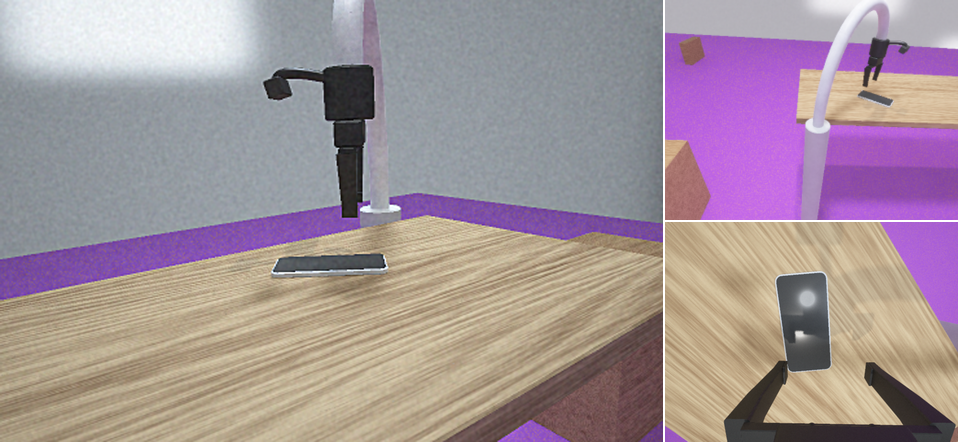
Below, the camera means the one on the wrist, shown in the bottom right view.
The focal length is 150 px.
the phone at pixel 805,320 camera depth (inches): 9.1
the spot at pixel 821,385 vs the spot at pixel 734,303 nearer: spot at pixel 734,303
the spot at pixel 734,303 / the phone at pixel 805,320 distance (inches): 4.4
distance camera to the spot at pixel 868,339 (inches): 9.9
